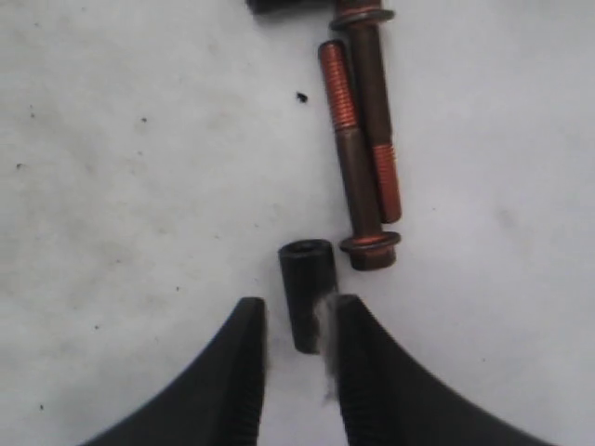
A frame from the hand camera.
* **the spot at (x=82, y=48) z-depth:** 0.137 metres
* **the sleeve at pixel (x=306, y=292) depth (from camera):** 0.146 metres
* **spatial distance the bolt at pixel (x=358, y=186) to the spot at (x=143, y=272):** 0.076 metres
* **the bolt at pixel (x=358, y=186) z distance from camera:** 0.149 metres
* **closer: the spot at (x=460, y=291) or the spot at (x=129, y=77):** the spot at (x=129, y=77)
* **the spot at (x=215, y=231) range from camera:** 0.152 metres
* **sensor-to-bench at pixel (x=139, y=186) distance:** 0.145 metres
